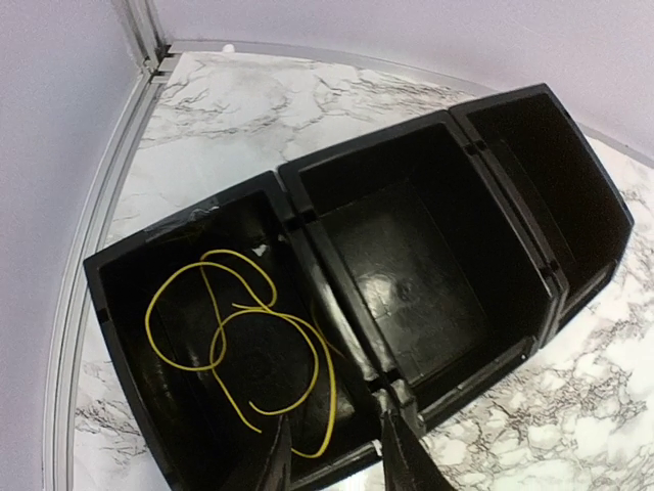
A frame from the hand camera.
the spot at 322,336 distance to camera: 20.7 centimetres
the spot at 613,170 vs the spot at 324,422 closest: the spot at 324,422
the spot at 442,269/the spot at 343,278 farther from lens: the spot at 442,269
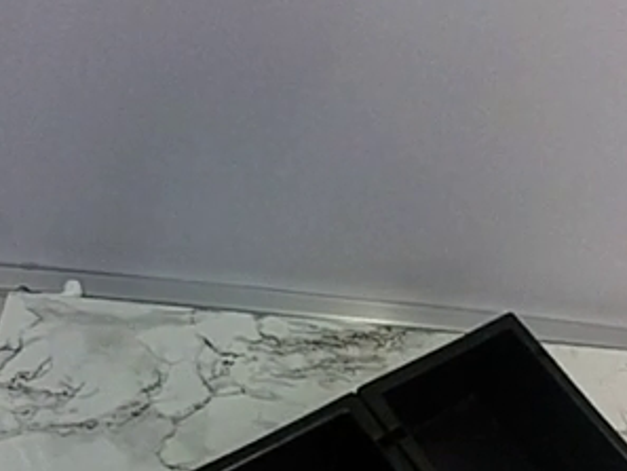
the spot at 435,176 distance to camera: 45.8 centimetres
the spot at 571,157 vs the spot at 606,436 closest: the spot at 606,436
